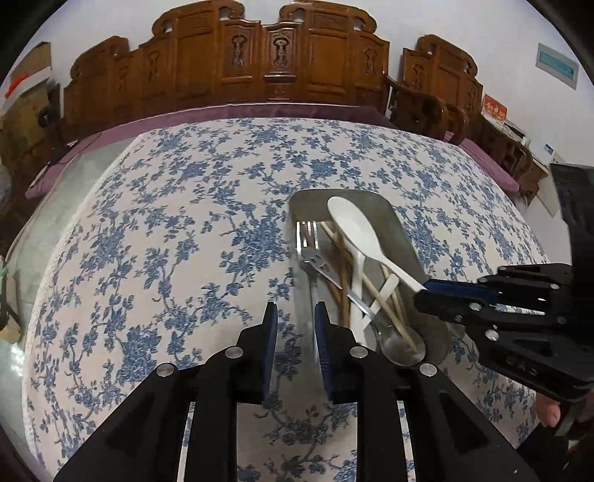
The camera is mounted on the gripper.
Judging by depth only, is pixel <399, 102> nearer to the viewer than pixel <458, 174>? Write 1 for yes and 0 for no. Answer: 0
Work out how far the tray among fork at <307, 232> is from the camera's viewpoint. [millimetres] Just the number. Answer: 263
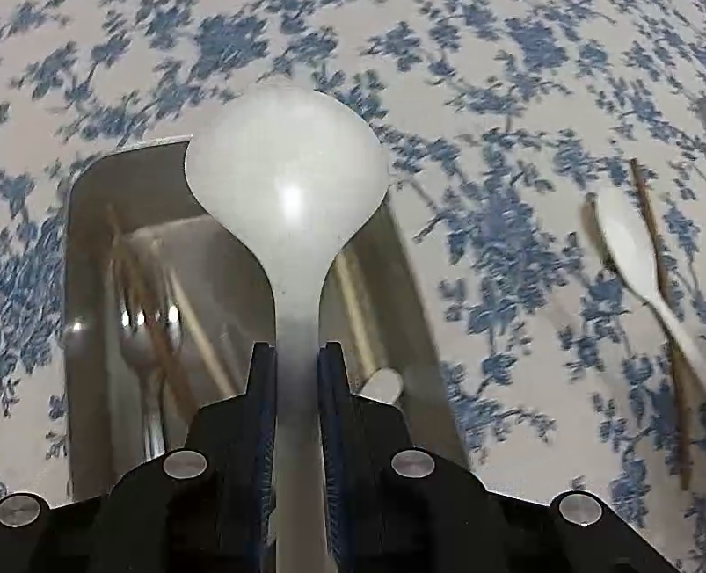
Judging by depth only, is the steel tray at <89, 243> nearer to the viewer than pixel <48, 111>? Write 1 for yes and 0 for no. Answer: 1
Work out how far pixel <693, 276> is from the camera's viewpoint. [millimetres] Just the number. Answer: 285
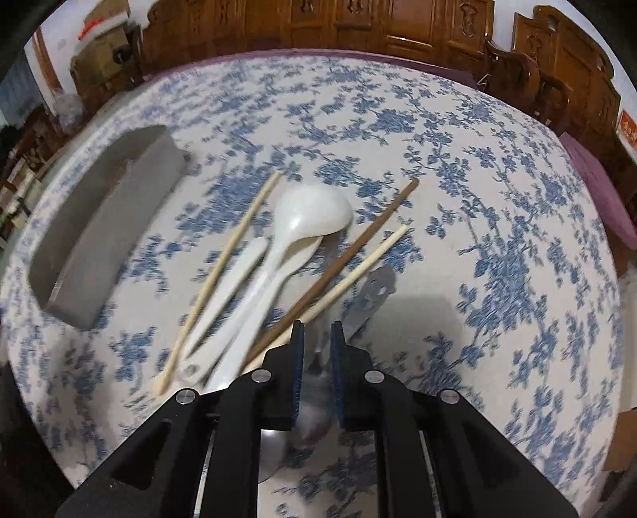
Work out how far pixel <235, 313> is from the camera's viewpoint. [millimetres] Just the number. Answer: 145
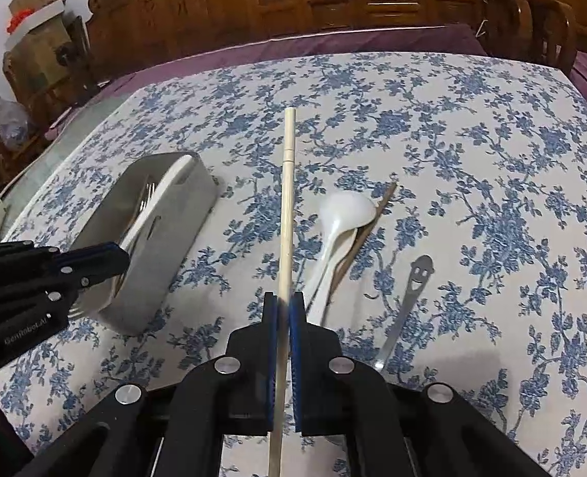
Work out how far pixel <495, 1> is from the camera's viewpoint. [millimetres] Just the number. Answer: 551
